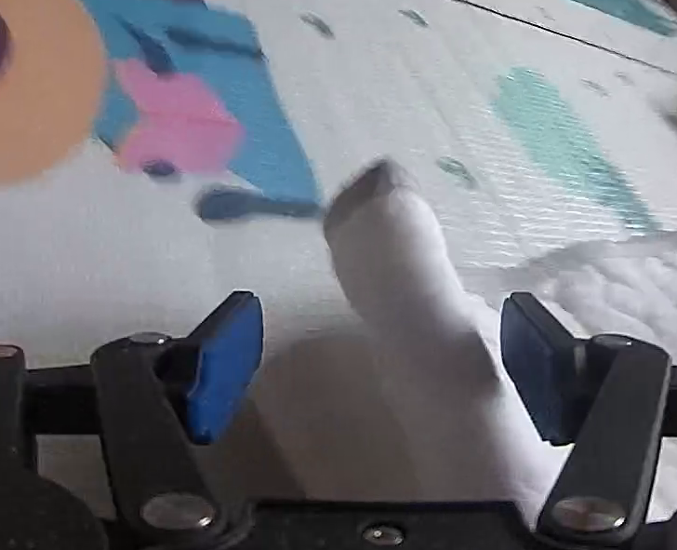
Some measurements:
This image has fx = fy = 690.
**checking depth order, the mat at pixel [427, 52] or the point at [281, 33] nearer the camera?**
point at [281, 33]

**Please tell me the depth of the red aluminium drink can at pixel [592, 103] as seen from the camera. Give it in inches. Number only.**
Not found

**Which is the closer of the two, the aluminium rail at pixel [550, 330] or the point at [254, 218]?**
Aluminium rail not visible

